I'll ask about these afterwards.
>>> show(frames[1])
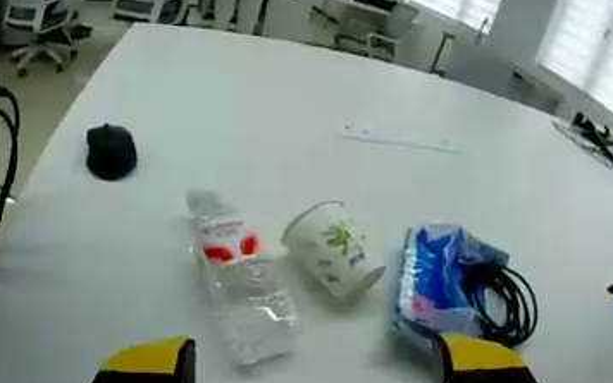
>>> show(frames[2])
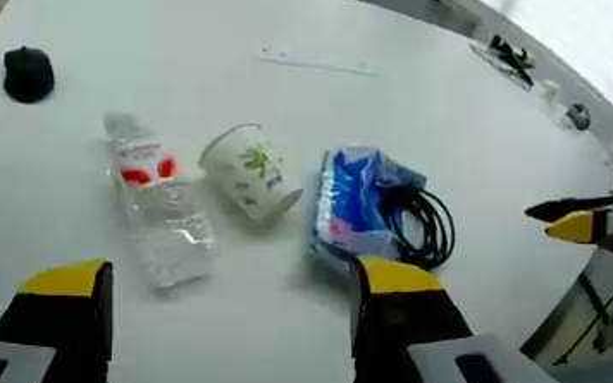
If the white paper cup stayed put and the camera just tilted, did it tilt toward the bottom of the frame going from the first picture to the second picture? Yes.
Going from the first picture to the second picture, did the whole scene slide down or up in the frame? Up.
